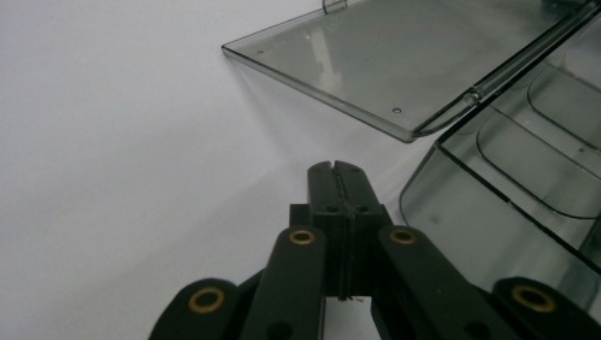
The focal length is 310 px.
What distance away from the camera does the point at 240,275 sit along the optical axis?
0.108m

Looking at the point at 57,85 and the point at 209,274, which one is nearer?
the point at 209,274

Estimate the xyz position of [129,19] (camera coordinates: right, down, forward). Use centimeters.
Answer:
(-10.2, -9.0, 18.2)

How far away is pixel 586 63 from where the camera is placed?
0.209m

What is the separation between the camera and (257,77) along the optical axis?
16.6 centimetres

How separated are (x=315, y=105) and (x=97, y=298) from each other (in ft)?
0.396

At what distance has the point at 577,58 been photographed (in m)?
0.211

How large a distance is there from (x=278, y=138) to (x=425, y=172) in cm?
6.9

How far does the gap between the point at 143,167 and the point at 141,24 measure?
0.341 ft

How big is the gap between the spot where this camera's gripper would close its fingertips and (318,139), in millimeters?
40

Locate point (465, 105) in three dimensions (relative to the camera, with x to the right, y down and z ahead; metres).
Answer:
(0.056, -0.022, 0.103)

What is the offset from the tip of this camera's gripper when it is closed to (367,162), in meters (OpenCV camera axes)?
(0.021, -0.011, 0.029)

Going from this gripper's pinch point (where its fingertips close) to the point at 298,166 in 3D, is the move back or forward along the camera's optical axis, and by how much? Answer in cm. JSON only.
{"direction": "forward", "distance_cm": 2.3}

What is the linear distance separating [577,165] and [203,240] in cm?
18.3

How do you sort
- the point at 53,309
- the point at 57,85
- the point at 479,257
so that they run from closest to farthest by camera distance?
the point at 53,309 → the point at 479,257 → the point at 57,85

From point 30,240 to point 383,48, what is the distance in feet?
0.652

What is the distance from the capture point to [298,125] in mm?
150

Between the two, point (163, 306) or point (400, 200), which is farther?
point (400, 200)

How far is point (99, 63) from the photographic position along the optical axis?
0.158 metres

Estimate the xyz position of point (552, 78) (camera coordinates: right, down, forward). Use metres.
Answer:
(0.160, -0.058, 0.194)

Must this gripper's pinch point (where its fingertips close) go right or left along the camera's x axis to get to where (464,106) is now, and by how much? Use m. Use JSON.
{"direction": "right", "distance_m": 0.045}

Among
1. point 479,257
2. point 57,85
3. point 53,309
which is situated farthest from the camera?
point 57,85

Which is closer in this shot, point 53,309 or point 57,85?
point 53,309

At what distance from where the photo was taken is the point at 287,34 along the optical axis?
0.191 metres

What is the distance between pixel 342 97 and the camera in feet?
0.539

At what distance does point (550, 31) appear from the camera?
14.0 centimetres

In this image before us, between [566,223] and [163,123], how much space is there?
0.185 metres
